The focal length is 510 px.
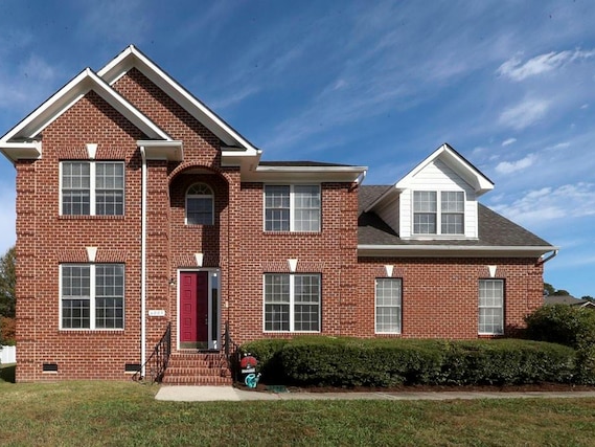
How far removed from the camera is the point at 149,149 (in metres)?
13.9

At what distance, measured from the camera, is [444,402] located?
36.4 feet

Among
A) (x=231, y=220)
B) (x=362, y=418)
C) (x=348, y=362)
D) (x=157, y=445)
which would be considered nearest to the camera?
(x=157, y=445)

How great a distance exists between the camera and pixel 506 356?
1346 cm

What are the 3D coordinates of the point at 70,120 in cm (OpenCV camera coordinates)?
(-620, -280, 1394)

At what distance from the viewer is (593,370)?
14219 millimetres

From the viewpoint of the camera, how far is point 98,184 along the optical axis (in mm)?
13976

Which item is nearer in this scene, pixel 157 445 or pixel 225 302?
pixel 157 445

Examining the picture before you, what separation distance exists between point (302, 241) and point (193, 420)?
25.9 feet

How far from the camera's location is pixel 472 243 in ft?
55.8

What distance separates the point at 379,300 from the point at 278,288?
11.2 feet

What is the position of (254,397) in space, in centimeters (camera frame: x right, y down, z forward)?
(-96, 390, 1153)

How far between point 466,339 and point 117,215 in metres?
11.4

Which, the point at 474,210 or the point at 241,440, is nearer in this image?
the point at 241,440

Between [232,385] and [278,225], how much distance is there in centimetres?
525

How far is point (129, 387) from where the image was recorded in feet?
39.6

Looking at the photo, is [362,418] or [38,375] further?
[38,375]

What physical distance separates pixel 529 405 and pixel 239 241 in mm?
8903

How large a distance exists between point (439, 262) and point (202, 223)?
307 inches

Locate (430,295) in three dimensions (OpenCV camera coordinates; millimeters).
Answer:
(4339, 2358, 16840)

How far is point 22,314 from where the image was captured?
13498mm

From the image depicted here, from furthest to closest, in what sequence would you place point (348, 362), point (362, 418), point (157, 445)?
point (348, 362), point (362, 418), point (157, 445)

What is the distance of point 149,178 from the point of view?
46.3ft
